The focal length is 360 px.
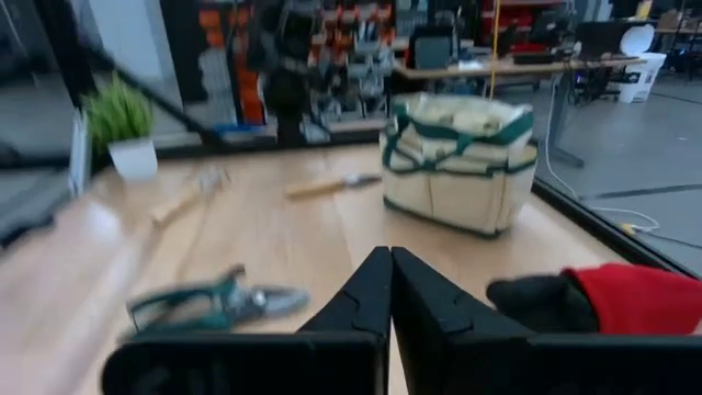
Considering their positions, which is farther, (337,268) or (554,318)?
(337,268)

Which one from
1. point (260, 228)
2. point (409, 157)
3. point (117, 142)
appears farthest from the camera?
point (117, 142)

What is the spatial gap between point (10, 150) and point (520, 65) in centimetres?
270.6

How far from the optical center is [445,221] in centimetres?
45.2

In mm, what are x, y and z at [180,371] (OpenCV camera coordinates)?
(-18, 17, 36)

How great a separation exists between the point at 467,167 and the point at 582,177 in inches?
108.17

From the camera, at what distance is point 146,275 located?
0.395 m

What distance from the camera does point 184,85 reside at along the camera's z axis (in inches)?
154.80

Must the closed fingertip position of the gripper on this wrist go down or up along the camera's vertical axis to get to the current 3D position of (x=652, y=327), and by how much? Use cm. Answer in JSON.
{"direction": "down", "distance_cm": 7.9}

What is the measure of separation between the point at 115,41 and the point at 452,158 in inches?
198.97

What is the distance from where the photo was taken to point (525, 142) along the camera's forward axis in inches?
14.86

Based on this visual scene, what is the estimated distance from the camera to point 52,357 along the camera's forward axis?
0.985ft

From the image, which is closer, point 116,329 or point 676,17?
point 116,329

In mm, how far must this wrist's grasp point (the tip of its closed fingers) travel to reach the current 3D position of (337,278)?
284

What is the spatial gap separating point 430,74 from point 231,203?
2.002 metres

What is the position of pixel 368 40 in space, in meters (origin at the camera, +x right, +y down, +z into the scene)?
(0.096, -1.003, 2.218)

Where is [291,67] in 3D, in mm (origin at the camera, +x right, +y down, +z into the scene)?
(-95, -204, 545)

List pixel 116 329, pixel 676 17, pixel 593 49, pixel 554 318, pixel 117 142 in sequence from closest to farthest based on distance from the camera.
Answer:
pixel 554 318 < pixel 116 329 < pixel 117 142 < pixel 593 49 < pixel 676 17

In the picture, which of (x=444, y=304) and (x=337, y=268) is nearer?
(x=444, y=304)

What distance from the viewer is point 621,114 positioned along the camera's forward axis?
403.9 centimetres

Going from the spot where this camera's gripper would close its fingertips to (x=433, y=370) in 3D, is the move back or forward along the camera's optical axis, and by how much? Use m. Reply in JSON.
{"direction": "back", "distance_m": 0.045}

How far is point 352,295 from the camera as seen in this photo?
72 millimetres

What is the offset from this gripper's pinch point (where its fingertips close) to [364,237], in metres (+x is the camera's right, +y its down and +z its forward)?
(0.005, 0.029, 0.344)

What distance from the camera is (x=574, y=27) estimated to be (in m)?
2.730

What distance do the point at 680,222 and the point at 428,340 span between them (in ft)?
8.877

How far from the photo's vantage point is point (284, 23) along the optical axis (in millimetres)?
536

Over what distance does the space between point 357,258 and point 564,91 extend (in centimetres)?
303.6
